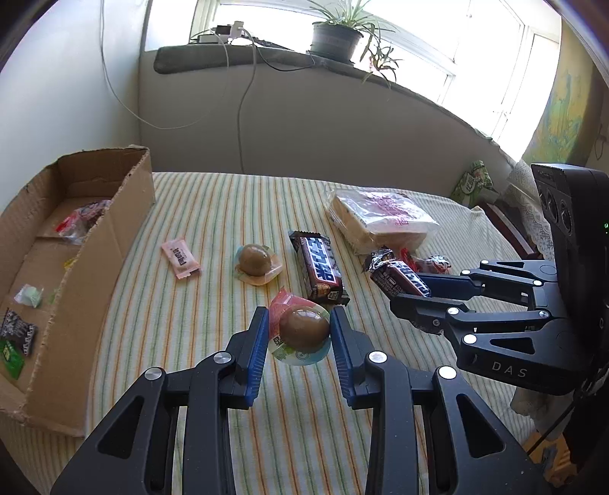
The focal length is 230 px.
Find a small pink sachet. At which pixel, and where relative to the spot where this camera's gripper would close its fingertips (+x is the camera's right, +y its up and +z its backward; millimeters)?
[180, 258], offset (-99, 30, -48)

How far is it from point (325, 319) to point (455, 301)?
8.4 cm

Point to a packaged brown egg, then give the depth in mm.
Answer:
(304, 327), 112 mm

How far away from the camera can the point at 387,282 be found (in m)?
0.160

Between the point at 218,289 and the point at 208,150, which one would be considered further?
the point at 208,150

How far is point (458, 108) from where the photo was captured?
1250 millimetres

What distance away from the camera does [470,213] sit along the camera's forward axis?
388 millimetres

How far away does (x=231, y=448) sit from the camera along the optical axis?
0.315 ft

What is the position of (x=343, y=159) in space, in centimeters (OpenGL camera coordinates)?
(13.2, 28.2, -66.1)

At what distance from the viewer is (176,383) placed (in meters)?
0.065

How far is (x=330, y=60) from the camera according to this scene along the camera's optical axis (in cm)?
44.4

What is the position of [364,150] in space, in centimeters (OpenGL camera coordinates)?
(19.8, 31.2, -65.2)

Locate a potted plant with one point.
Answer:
(335,36)

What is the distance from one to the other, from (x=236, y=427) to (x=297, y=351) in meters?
0.064

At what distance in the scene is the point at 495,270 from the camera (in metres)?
0.140

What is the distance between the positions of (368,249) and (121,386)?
0.232 m

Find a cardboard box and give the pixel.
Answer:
(95, 243)

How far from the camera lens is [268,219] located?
243 mm

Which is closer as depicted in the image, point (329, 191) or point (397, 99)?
point (329, 191)

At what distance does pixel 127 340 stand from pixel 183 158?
1.922 feet

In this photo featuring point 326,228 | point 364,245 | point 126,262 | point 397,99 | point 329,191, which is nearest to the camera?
point 126,262
